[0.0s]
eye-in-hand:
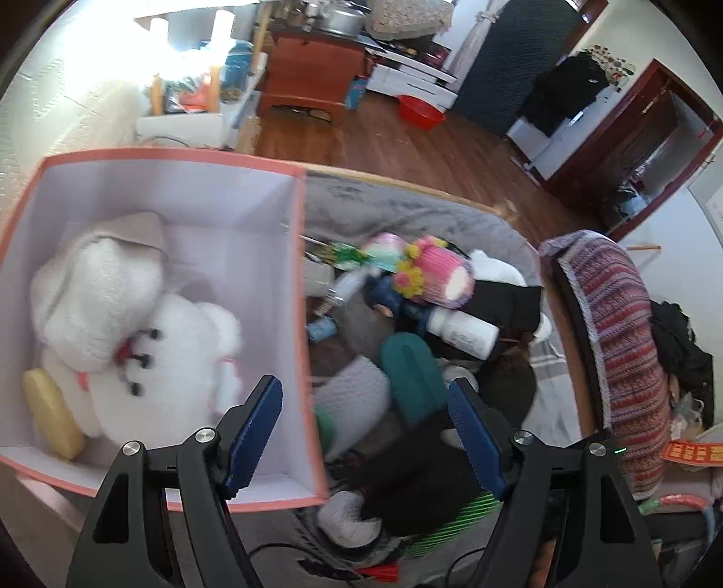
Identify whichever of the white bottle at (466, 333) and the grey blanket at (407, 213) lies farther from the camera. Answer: the grey blanket
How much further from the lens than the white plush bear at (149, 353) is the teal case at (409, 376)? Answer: roughly 6.2 in
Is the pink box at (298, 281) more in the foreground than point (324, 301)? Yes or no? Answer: yes
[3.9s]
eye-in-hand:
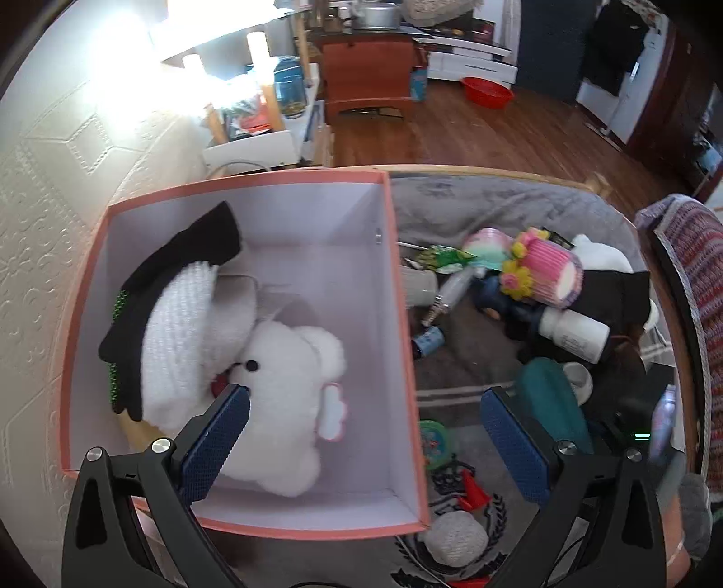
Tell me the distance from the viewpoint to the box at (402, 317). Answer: roughly 7.9 in
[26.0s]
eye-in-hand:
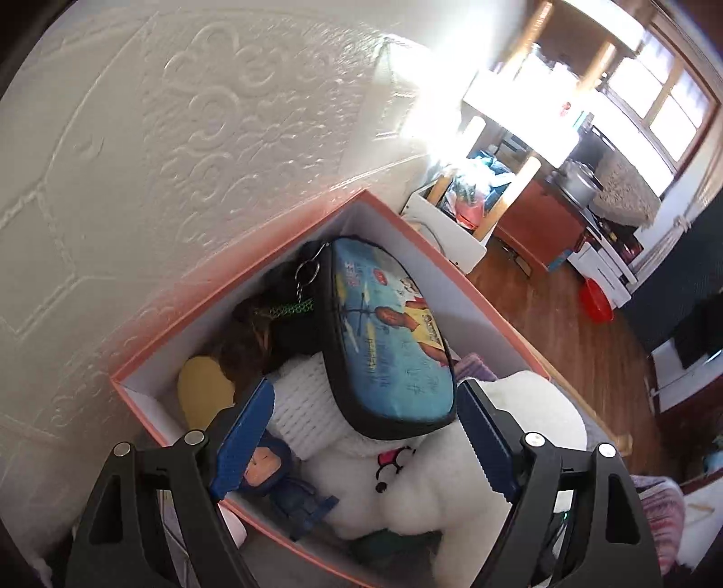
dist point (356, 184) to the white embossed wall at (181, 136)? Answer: roughly 9.6 in
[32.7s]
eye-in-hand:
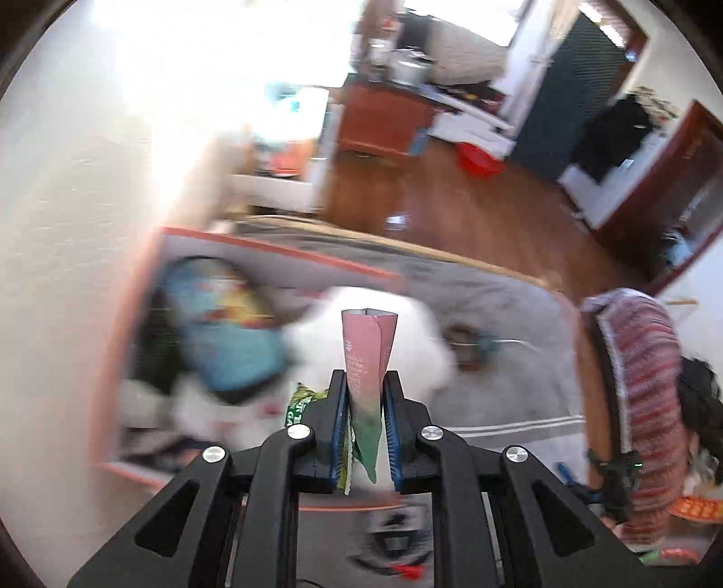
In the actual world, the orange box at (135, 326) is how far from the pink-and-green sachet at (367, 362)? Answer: roughly 12.6 in
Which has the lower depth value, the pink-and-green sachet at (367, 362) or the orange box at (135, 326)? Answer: the pink-and-green sachet
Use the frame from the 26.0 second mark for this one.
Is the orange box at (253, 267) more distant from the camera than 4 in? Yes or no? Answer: yes
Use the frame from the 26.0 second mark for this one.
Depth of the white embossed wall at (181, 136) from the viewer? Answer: roughly 3.9 in
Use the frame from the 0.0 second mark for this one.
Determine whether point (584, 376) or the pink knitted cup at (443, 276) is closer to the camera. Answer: the pink knitted cup at (443, 276)
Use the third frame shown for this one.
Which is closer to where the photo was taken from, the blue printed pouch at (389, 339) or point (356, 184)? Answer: the blue printed pouch at (389, 339)
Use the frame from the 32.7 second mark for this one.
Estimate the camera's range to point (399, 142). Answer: roughly 51.1 in
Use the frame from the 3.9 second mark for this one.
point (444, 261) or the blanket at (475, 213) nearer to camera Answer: point (444, 261)
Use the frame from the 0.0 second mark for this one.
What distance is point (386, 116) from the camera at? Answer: roughly 61.1 in
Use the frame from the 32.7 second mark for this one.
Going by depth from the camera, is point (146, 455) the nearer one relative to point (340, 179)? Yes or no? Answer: yes
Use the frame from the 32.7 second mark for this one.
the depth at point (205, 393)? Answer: roughly 9.5 in
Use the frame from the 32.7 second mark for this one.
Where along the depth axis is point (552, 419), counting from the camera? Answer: roughly 19.1 in
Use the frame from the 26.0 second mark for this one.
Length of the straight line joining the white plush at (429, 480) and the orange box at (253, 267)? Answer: roughly 8.3 in
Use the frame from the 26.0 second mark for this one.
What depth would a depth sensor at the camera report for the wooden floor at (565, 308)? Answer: roughly 55.0 in
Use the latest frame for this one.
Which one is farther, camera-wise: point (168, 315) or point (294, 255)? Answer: point (294, 255)
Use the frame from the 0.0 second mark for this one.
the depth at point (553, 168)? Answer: roughly 78.0 in
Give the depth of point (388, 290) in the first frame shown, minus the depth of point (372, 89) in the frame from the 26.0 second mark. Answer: 6.6 in
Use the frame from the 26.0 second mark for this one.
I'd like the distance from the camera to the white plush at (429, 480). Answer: roughly 6.6 in
